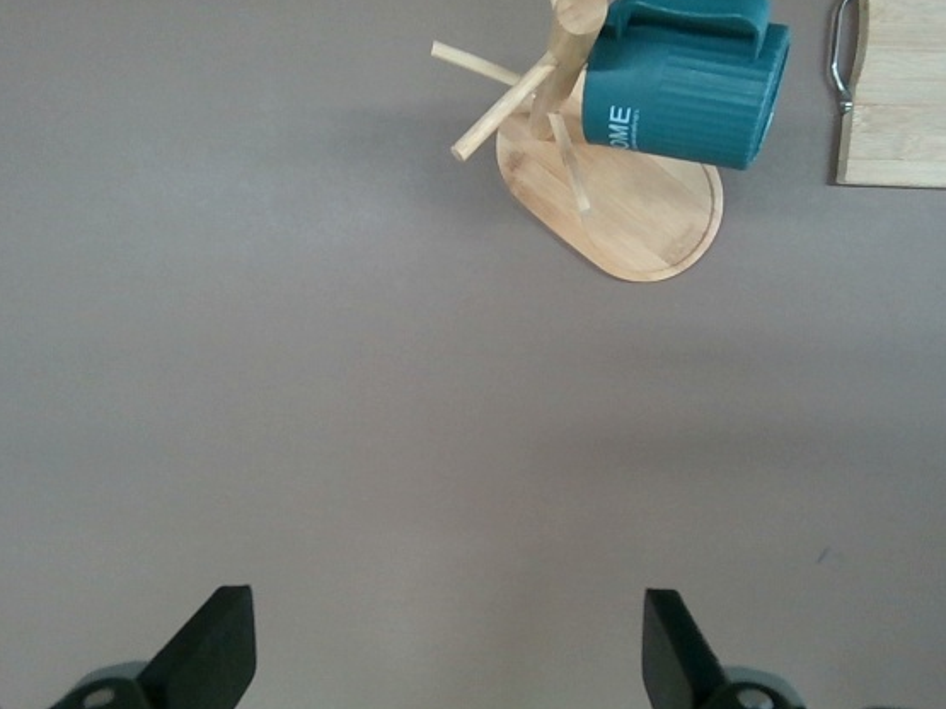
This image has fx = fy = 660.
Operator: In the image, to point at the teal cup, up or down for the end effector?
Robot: Up.
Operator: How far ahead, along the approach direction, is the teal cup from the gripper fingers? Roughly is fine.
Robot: 197 millimetres.
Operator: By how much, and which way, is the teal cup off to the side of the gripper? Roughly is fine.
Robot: Right 112 millimetres.
